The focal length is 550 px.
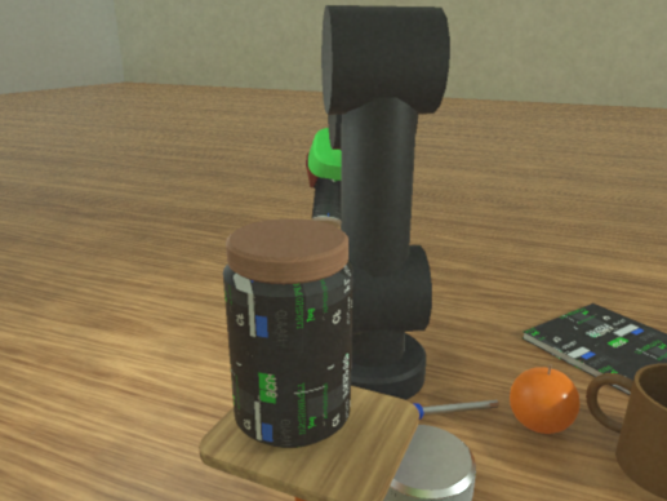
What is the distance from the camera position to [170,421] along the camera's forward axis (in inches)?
21.35

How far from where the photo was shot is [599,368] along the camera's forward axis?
614 millimetres

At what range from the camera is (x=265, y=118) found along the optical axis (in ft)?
8.341

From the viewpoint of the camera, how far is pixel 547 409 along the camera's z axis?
49.8cm

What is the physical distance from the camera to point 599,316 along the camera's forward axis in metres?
0.729

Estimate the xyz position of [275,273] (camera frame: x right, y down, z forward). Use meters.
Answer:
(-0.030, 0.012, 0.283)

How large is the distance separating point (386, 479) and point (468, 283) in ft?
1.916

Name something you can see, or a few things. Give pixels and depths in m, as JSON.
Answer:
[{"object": "jar", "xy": [289, 329], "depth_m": 0.291}, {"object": "can", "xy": [432, 478], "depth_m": 0.425}]

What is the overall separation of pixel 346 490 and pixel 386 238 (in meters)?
0.271

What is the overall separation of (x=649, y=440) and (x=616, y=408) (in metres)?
0.119

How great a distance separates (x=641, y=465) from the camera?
18.03 inches

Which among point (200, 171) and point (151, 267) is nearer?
point (151, 267)

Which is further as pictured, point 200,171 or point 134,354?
point 200,171

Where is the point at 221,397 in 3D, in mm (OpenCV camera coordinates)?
(-119, 155, 580)

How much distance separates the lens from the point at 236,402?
329 millimetres

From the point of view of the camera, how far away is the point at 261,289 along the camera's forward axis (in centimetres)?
28.7

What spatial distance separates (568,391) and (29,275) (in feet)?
2.602
